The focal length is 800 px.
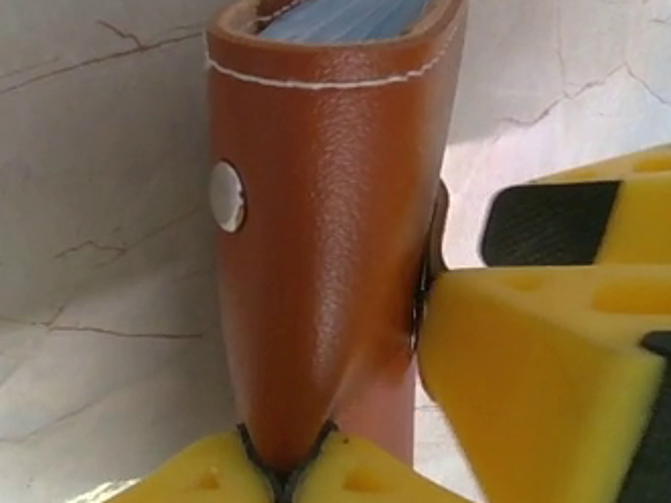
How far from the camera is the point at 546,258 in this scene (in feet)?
0.476

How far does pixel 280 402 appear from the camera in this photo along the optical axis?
0.080 m

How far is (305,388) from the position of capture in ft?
0.260

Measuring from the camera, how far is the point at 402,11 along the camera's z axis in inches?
4.19

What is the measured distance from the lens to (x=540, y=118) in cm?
20.1

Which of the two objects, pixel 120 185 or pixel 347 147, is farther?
pixel 120 185

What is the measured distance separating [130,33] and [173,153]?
0.020 m

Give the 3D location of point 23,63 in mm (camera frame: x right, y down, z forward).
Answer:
(-37, -22, 90)

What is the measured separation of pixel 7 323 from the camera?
10.2 cm

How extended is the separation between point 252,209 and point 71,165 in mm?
40

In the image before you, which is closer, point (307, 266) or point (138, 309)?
point (307, 266)

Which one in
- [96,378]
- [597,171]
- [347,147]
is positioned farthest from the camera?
[597,171]

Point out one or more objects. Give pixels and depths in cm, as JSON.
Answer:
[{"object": "card holder", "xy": [323, 207], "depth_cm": 7.1}]

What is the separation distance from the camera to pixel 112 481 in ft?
0.425

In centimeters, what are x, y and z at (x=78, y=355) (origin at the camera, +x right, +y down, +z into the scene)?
(-3.7, 1.5, 11.3)

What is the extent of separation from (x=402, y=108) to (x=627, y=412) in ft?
0.125

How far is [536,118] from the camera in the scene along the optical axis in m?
0.199

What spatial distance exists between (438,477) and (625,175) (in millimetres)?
125
